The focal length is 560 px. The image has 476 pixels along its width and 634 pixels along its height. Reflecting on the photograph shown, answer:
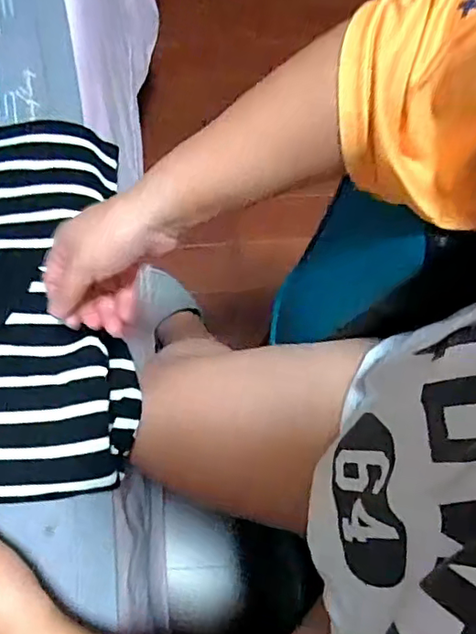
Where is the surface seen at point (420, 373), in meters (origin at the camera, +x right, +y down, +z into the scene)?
(0.116, 0.040, 0.379)

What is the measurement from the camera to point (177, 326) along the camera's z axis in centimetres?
99.5

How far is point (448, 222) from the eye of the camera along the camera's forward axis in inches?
15.82

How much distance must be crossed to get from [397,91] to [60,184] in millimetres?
350

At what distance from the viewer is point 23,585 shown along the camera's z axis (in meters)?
0.378

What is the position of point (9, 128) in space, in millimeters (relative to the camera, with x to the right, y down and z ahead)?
(-246, -196, 588)

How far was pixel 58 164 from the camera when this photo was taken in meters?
0.586

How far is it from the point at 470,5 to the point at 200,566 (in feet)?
2.882

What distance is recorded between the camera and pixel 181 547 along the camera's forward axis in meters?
0.949

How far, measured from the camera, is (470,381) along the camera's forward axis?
32.2cm

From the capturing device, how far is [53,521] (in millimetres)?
452

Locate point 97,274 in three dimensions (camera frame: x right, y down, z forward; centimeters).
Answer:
(-11.2, -3.1, 42.6)

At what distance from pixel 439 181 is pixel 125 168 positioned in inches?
25.73

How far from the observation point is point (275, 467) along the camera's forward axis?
1.765 ft

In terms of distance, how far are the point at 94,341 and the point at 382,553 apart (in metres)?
0.287

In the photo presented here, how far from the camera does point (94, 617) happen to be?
0.436 m

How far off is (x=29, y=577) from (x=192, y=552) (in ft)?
1.990
